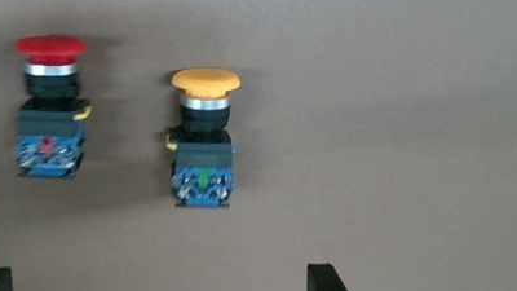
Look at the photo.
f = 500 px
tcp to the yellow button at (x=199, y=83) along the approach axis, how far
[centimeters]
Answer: 12.7 centimeters more.
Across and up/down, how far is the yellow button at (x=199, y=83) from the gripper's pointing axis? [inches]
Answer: You'd move 0.6 inches to the right and 2.0 inches up.
